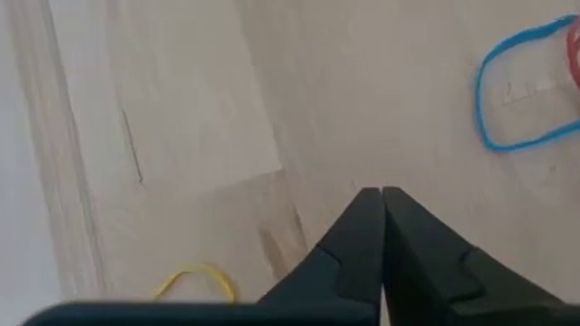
What's the depth to the spot at pixel 370,196? Answer in metres. Round it. Format: JSON Answer: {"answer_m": 0.10}
Quick one: depth of the spot at pixel 218,96? Answer in metres. Round it. Format: JSON Answer: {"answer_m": 0.22}
which of the spot at pixel 542,252 and the spot at pixel 332,22 does the camera see from farther away
Format: JSON Answer: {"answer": "spot at pixel 332,22"}
Which one is closer to the lens, the spot at pixel 473,166 or the spot at pixel 129,272, in this image? Format: JSON Answer: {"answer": "spot at pixel 473,166"}
Need depth of the spot at pixel 330,216 from the camera. Answer in metres. Round it. Format: JSON Answer: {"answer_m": 0.20}
how far apart the spot at pixel 330,216 and the spot at pixel 473,166
Answer in metres. Round it. Format: JSON Answer: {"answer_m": 0.06}
